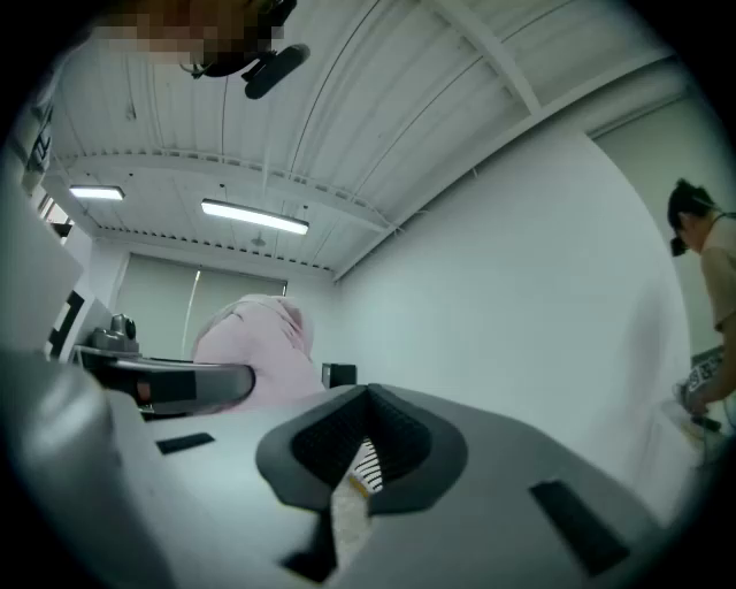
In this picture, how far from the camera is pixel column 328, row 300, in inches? 133.8 in
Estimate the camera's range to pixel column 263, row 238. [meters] 2.451 m
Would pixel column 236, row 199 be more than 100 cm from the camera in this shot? Yes
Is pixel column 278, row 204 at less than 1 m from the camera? No
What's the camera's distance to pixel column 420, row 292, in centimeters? 169.9 cm
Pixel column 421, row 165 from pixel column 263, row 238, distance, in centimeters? 244.6 cm
